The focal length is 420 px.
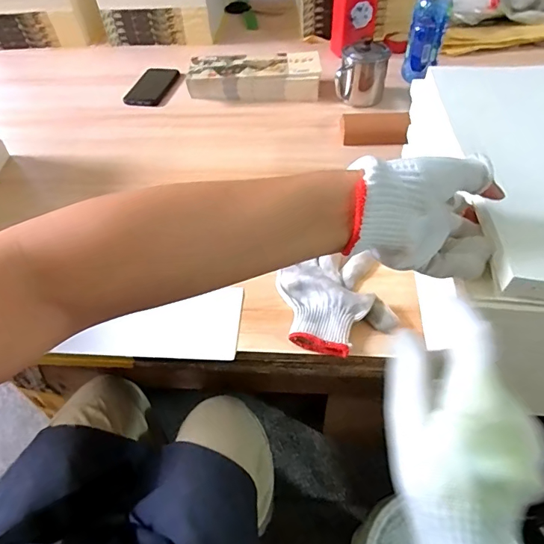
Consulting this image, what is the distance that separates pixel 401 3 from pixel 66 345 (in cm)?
100.9

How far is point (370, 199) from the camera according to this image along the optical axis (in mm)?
276

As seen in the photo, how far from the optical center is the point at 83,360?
50.0cm

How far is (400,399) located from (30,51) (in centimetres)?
119.5

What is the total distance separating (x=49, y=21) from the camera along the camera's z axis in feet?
3.27

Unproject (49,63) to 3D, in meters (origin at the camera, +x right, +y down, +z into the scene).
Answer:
(-0.520, -0.489, 0.988)

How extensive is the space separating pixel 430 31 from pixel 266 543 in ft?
3.89

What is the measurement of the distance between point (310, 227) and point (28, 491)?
50.1 centimetres

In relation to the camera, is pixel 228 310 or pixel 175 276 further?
pixel 228 310

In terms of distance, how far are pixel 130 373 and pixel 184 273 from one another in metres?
0.46

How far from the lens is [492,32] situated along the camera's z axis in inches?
38.57

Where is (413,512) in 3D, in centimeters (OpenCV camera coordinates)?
(8.1, 13.7, 24.0)

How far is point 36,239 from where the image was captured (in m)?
0.23

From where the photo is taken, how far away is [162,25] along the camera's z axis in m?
1.00

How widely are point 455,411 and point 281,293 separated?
303mm

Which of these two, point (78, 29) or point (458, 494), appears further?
point (78, 29)

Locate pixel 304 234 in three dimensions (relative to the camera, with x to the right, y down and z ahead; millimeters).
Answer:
(21, -24, 268)

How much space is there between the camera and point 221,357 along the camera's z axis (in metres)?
0.48

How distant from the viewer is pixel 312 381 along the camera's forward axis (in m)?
0.67

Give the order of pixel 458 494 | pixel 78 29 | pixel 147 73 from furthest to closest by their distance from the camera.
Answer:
pixel 78 29, pixel 147 73, pixel 458 494

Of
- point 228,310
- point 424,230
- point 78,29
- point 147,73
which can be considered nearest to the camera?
point 424,230

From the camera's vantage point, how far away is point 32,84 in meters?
0.92

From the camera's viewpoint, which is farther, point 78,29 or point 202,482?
point 78,29
